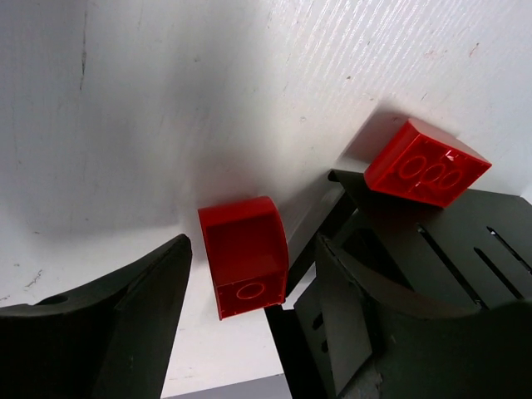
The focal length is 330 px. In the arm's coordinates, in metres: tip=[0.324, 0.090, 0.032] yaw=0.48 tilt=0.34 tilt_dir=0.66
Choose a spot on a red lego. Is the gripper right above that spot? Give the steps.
Red lego: pixel (246, 248)
Where the gripper would land: (252, 240)
Error right in the image ~ -0.006 m
Error up in the image ~ 0.010 m, after correcting for the viewing angle (in raw pixels, the point is below the landing spot)
Image right, in the arm's axes = (cos(yaw), sin(yaw)) = (cos(0.48), sin(0.48)) = (0.887, 0.462)
Image up, in the arm's axes = (-sin(yaw), cos(yaw)) = (-0.462, 0.887)
Move = error right * image right + error up * image up = -0.006 * (0.887, 0.462) + 0.010 * (-0.462, 0.887) = (-0.010, 0.006) m
Target = tip + move = (0.324, 0.090) + (-0.010, 0.006) = (0.314, 0.096) m
Distance to move = sqrt((-0.010)**2 + 0.006**2) = 0.012 m
Lined up (within 0.02 m)? 0.012 < 0.02, so yes
